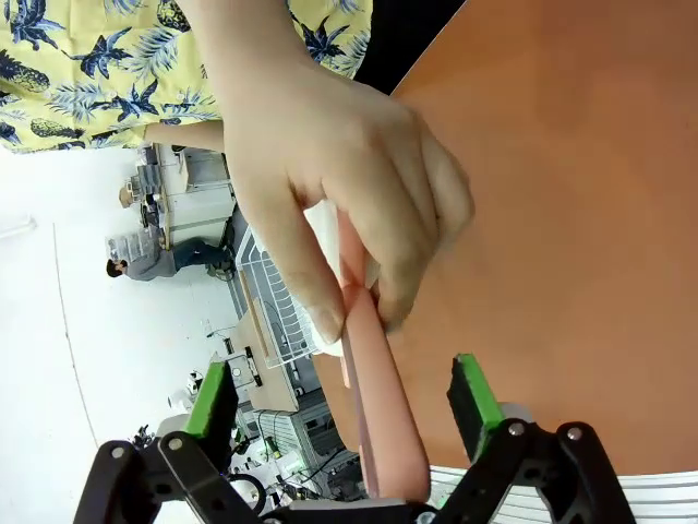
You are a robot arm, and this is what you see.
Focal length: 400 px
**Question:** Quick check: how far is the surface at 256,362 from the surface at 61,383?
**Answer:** About 4.0 m.

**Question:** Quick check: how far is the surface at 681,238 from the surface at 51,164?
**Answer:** About 5.8 m.

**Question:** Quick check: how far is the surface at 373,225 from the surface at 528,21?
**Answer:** About 0.3 m.

